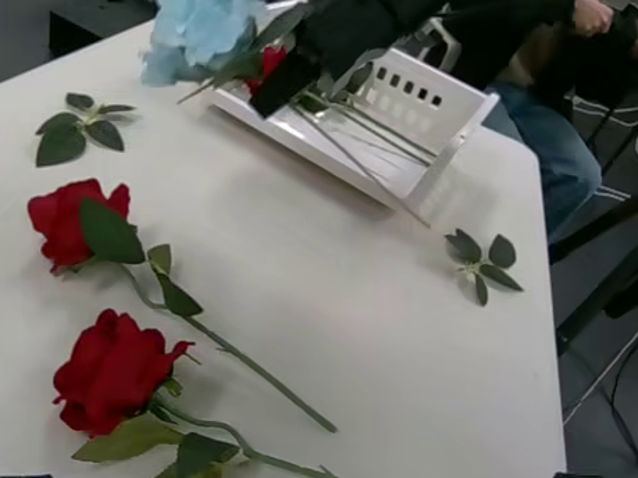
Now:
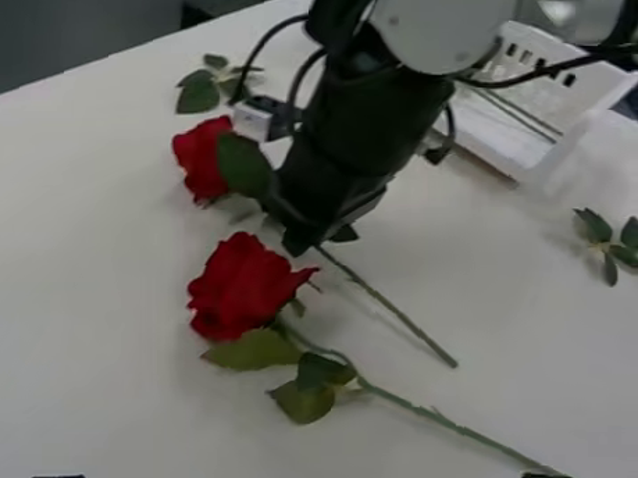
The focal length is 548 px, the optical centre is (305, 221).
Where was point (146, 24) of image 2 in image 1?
[10, 34]
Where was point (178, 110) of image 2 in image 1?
[38, 162]
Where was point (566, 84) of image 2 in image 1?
[434, 103]
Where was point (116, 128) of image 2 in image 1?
out of view
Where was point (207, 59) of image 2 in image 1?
[71, 99]
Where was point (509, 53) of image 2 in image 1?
[380, 76]
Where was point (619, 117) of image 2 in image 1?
[488, 132]
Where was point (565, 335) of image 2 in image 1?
[442, 365]
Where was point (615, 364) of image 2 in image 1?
[488, 388]
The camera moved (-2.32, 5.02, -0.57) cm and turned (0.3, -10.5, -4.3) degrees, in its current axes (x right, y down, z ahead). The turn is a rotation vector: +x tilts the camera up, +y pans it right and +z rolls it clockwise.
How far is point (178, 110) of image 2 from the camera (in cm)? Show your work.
Same point in image 1: (38, 162)
Lens distortion: small
Without the rotation = (38, 162) rotated by (-0.3, 10.5, 4.3) degrees = (158, 154)
Shift in y = 154 - 110 = 44 px
Pixels from centre = 154 - 221 = -67 px
Depth = (focal length * move down - pixels from centre * move ahead) / shift = (548 * 5.02 - (-67) * (-0.57)) / 44 = (2750.96 - 38.19) / 44 = 2712.77 / 44 = 61.7 cm
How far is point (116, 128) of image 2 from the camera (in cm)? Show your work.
Same point in image 1: out of view, so can't triangulate
Depth ~ 57.2 cm
